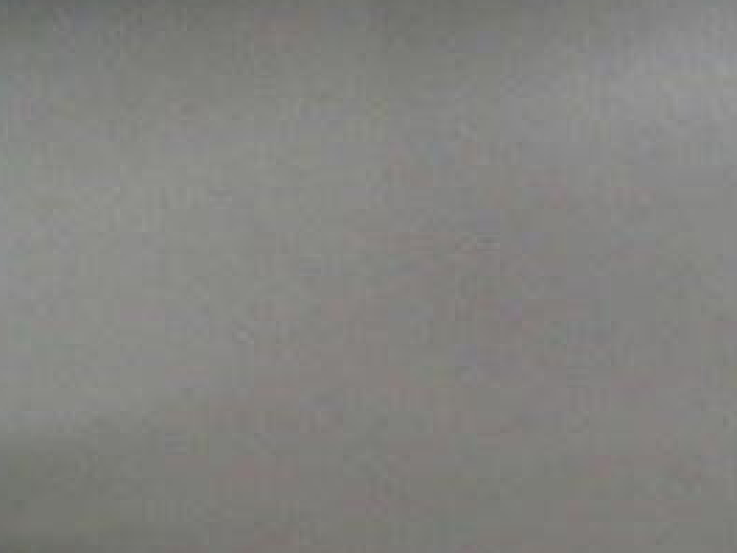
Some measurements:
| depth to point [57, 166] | 0.598 metres |
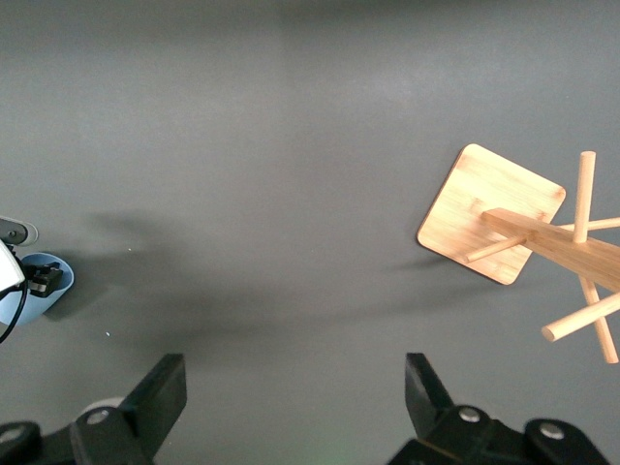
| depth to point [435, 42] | 0.515 metres |
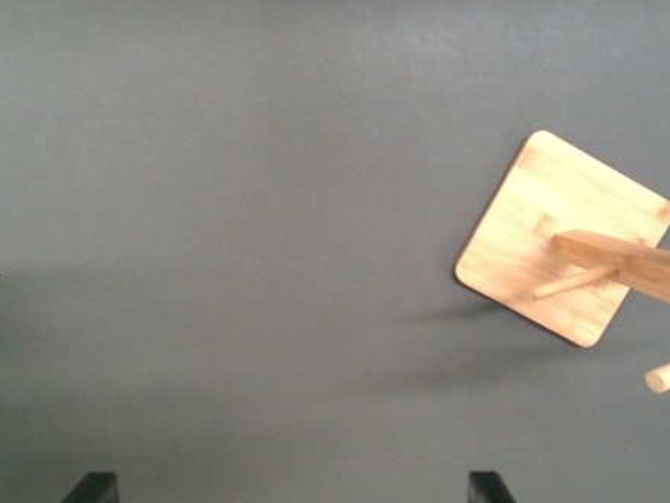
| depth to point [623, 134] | 0.576 metres |
